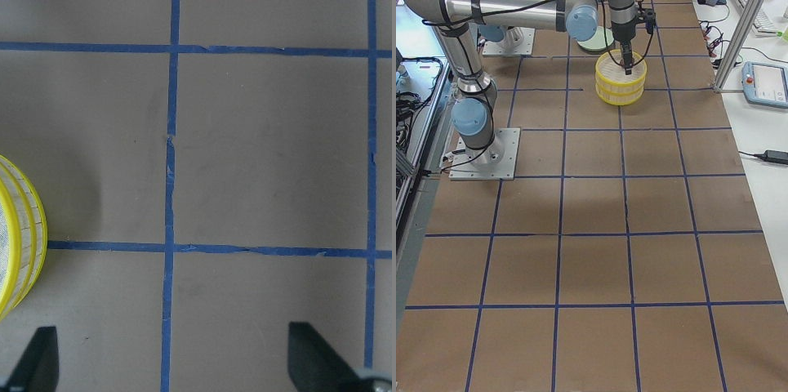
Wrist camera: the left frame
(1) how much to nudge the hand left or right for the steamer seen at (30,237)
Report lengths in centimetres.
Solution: Left by 12.3 centimetres
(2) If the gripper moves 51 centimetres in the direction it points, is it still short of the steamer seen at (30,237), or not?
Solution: No
